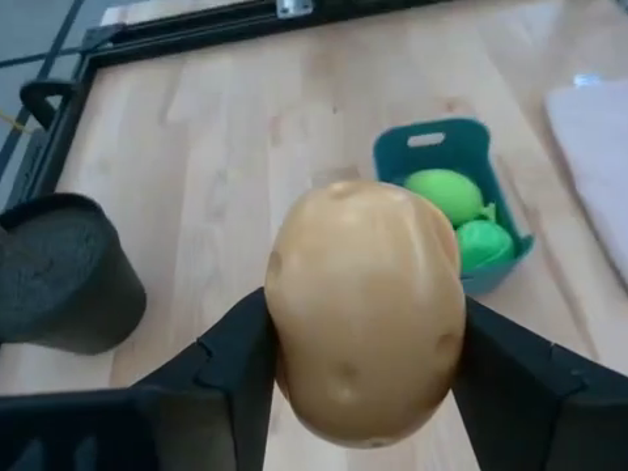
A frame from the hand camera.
In camera coordinates, the potato near (365, 312) has a depth of 79 millimetres.
Comparing the surface at (114, 351) with the surface at (284, 182), the object at greater depth is the surface at (284, 182).
From where the picture was taken, the surface at (372, 226) is about 84 millimetres away.
Along the camera's viewing axis, the surface at (114, 39) is 650 millimetres out.
The segment joining the potato near (365, 312) and the surface at (555, 122) has a length of 431 millimetres.
The surface at (114, 351) and the surface at (114, 39) are 502 millimetres apart.
From the look of it, the surface at (555, 122) is 417 millimetres from the camera.
